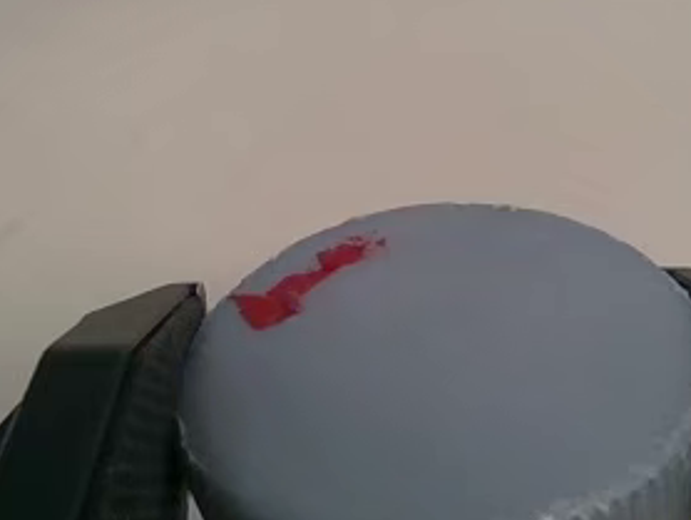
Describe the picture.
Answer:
A round, pale grey object with a ridged edge and a red smear on top sits between dark gripper fingers against a plain beige background.
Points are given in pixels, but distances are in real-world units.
need distance the spot at column 488, row 366 to the spot at column 592, row 332
Answer:
10mm
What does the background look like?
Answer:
It is a plain, pale beige surface.
Tell me the distance between the camera and the spot at column 600, row 493.
Answer:
70mm
How far from the spot at column 331, row 444 is the lid located at column 448, row 409?
Answer:
10mm
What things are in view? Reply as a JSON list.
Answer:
["round grey lid-like object with a red mark", "dark gripper fingers"]
